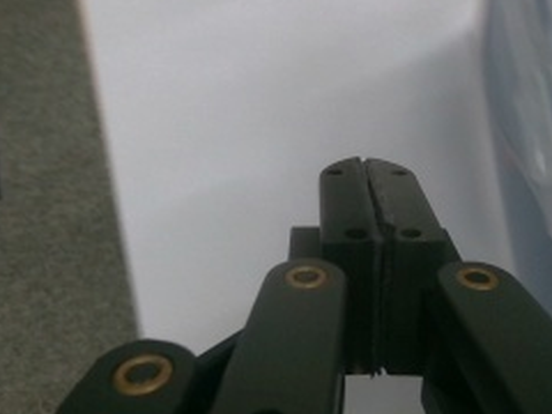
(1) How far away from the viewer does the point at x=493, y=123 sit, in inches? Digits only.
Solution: 5.6
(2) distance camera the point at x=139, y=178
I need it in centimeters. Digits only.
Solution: 15.2
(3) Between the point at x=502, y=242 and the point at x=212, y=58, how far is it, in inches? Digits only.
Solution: 4.1
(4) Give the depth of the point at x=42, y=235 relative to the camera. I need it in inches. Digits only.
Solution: 33.9
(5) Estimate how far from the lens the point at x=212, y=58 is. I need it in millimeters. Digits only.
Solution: 164
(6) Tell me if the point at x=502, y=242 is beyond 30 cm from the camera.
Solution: No.
